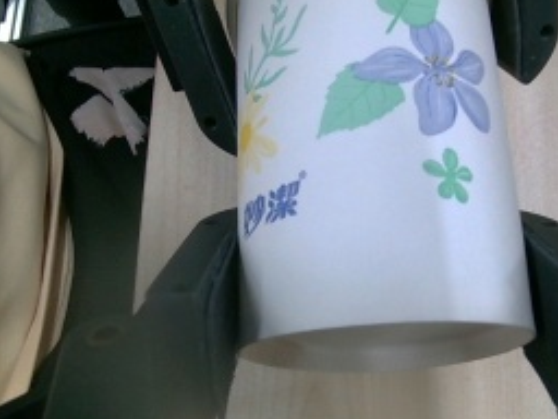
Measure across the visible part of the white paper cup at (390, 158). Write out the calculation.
Real size ≈ 4.1 cm
Edges: (241, 163), (506, 155)
Size in pixels = √((506 − 241)² + (163 − 155)²) = 265 px
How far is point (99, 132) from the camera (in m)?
0.294
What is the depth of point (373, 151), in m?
0.065
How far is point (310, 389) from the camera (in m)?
0.164
